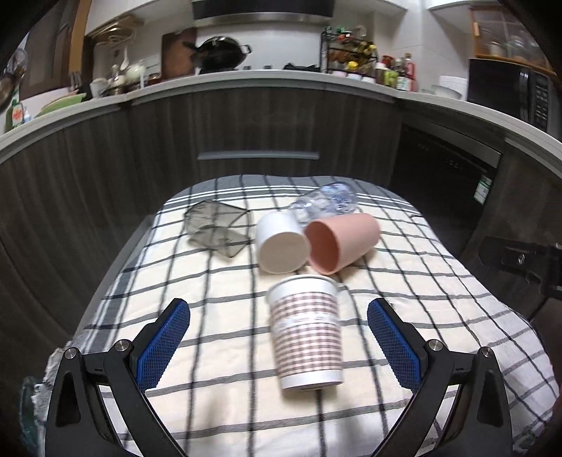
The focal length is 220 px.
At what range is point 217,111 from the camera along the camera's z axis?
83.3cm

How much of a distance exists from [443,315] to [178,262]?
389 millimetres

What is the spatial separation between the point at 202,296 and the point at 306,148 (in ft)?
2.95

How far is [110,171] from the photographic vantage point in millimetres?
741

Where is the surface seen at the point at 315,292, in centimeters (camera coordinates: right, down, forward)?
(3.1, 4.6, 17.8)

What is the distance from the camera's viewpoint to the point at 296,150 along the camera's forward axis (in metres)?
0.97

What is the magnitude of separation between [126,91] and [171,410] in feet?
5.71

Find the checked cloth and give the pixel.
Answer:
(225,355)

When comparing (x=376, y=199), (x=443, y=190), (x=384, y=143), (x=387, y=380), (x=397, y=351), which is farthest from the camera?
(x=384, y=143)

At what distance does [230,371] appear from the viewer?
0.581ft

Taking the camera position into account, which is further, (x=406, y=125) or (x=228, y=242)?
(x=406, y=125)

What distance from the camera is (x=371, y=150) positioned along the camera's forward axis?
959 millimetres

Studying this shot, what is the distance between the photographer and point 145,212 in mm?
1106

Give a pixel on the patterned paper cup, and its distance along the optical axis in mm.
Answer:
[306, 334], 156 mm

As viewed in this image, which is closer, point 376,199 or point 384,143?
point 376,199

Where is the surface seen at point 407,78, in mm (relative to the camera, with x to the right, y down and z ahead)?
(647, -812, 725)

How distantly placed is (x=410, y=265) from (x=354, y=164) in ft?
2.75

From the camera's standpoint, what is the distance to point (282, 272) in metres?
0.29

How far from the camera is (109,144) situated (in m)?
0.69
